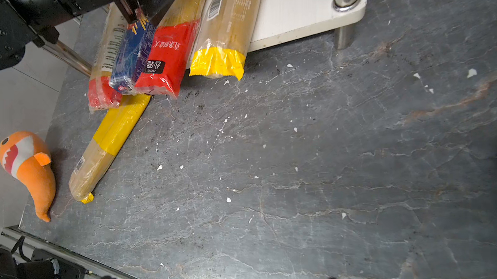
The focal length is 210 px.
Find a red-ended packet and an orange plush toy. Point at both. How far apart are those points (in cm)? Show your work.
Red-ended packet: pixel (160, 78), depth ≈ 31.8 cm
Orange plush toy: pixel (25, 158), depth ≈ 51.6 cm
Gap in the image plane ≈ 40.2 cm
Depth gap = 51.6 − 31.8 = 19.8 cm
Distance = √(gap in the image plane² + depth gap²) = √(40.2² + 19.8²) = 44.8 cm
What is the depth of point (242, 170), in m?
0.334
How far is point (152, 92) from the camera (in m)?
0.345
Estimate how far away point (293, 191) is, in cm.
29.4
